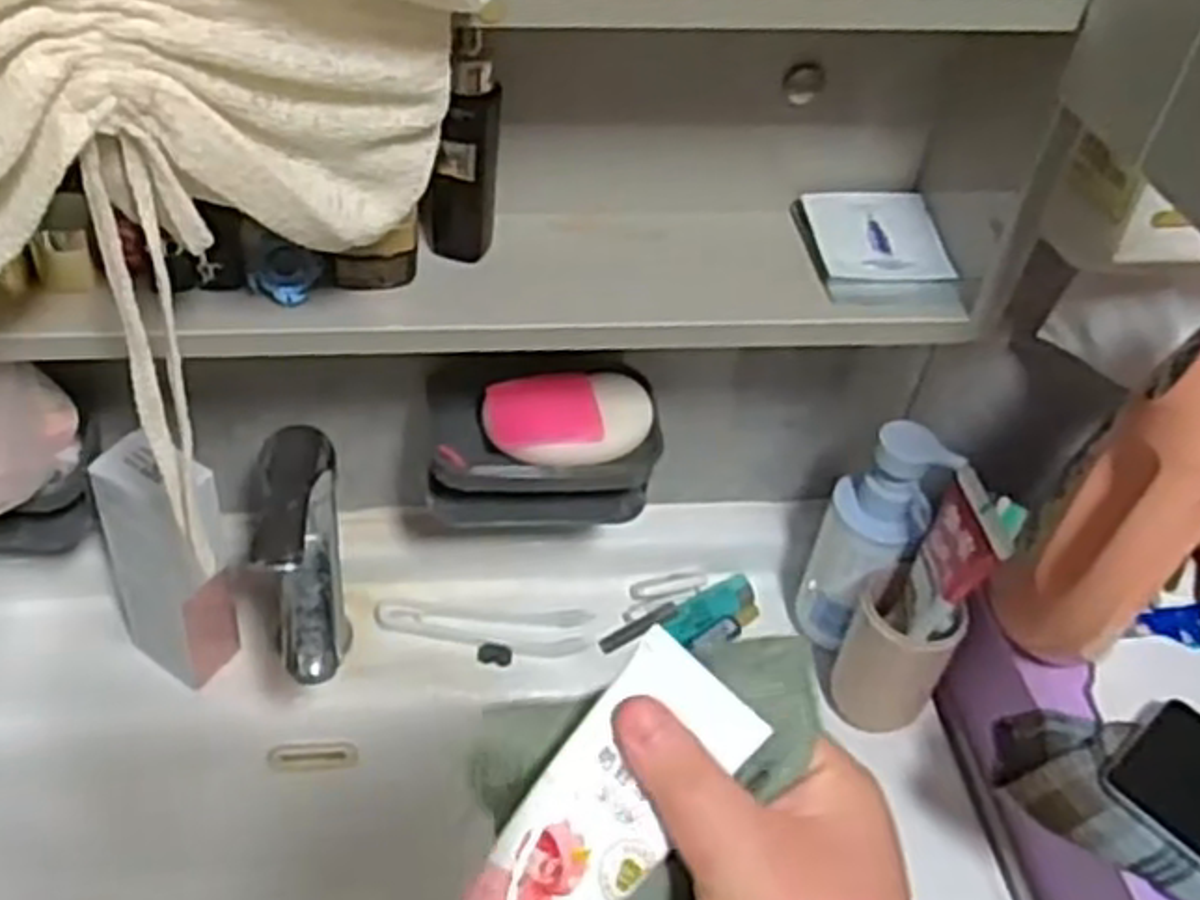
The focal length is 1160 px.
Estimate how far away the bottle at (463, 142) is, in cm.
53.8
